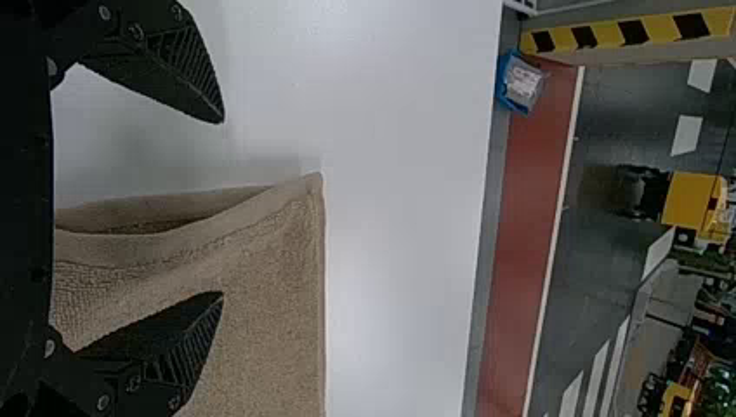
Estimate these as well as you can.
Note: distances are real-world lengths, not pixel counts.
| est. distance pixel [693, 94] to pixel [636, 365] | 14.1 ft. |
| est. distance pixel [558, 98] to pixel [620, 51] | 1.8 ft. |
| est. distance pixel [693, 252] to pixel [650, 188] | 13.6 ft. |
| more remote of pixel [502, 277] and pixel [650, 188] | Pixel [650, 188]. |
